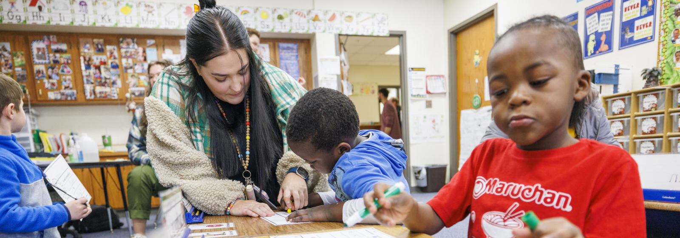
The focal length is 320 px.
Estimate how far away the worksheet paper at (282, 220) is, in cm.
81.5
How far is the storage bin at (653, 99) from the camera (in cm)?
178.8
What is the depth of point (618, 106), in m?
1.946
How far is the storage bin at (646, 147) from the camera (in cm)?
181.2
